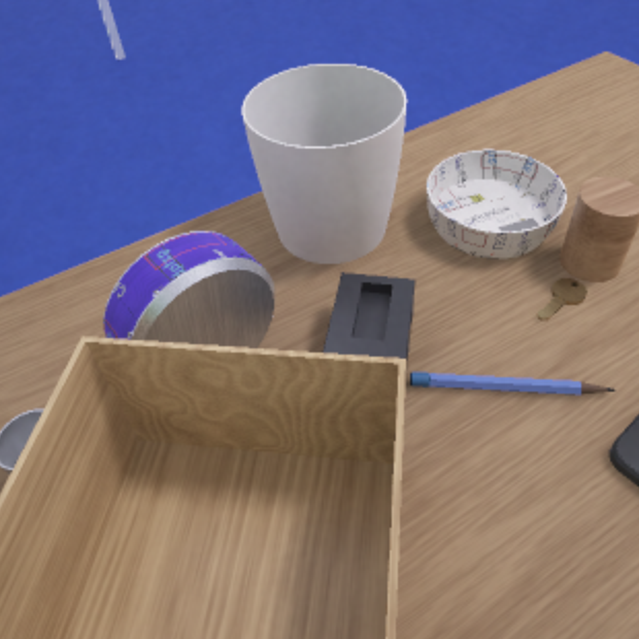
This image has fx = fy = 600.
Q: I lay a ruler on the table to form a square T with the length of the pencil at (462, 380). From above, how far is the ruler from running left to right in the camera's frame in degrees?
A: 79
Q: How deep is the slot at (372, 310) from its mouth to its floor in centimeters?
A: 0.8
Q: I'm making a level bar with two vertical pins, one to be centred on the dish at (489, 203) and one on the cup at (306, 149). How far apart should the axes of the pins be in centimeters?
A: 10.9
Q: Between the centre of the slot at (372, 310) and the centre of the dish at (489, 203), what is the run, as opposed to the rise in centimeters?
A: 13.4
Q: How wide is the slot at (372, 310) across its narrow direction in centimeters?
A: 1.7
